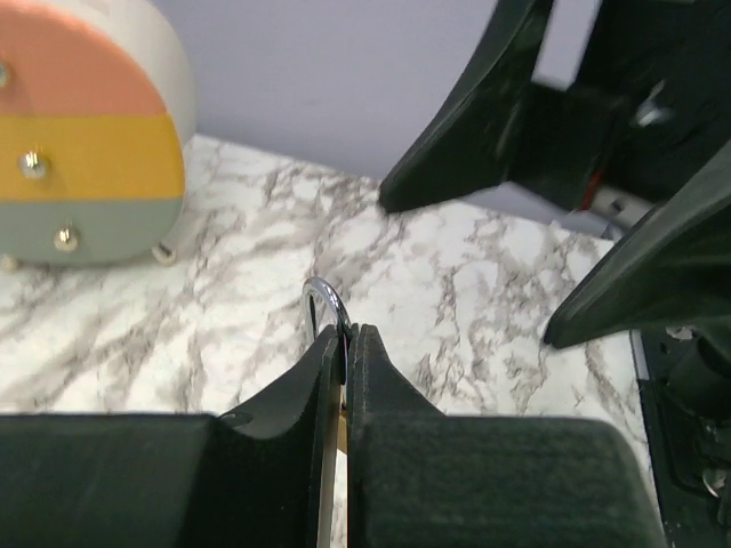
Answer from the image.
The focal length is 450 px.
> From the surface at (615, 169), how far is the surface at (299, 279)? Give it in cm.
Approx. 36.2 cm
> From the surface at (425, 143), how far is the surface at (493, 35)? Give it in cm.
Approx. 5.3 cm
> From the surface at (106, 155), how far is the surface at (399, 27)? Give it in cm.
Approx. 39.6 cm
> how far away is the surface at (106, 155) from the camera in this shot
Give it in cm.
Approx. 38.4 cm
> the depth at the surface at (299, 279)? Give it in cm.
Approx. 49.9 cm
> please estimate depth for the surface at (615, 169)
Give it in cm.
Approx. 18.9 cm
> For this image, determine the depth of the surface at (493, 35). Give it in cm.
Approx. 17.9 cm
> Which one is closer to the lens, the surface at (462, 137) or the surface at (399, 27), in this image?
The surface at (462, 137)
